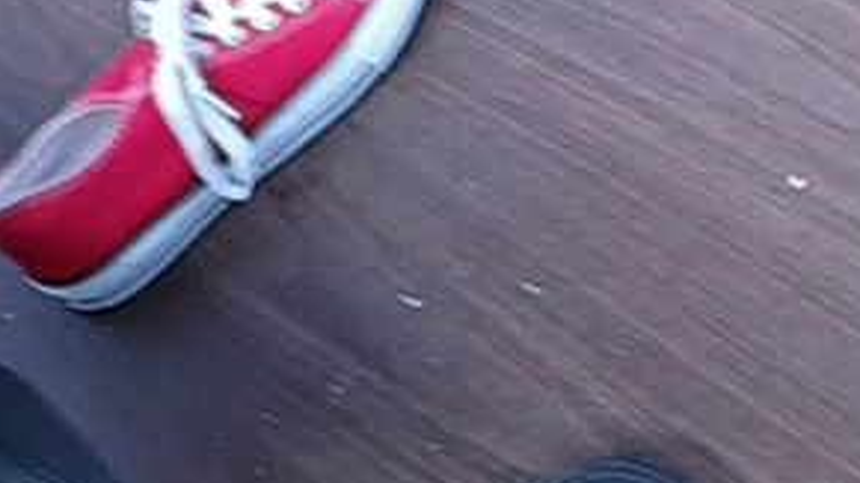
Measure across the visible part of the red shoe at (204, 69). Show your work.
Actual span ≈ 9.6 cm
Edge pixels: (135, 5), (293, 152)
Span in pixels = √((293 - 135)² + (152 - 5)²) = 216 px
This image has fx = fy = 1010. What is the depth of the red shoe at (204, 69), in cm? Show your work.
Distance from the camera = focal length · actual span / span in pixels = 1010 · 9.6 / 216 = 44.9 cm
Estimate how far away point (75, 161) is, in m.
0.388
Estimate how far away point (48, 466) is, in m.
0.215
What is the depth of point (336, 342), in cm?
39.3
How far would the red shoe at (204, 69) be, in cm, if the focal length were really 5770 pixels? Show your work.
Distance from the camera = focal length · actual span / span in pixels = 5770 · 9.6 / 216 = 256.4 cm
